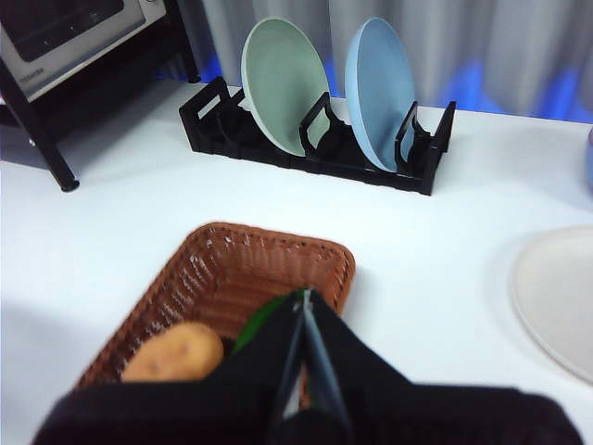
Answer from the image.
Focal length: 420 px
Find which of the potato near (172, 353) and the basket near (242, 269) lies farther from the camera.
The basket is farther.

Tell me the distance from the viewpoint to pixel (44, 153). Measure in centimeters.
Approximately 62.4 cm.

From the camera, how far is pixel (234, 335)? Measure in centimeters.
Estimated at 43.6 cm.

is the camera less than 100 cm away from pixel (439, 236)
yep

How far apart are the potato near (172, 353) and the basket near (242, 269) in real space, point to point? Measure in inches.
That's roughly 6.0 in.

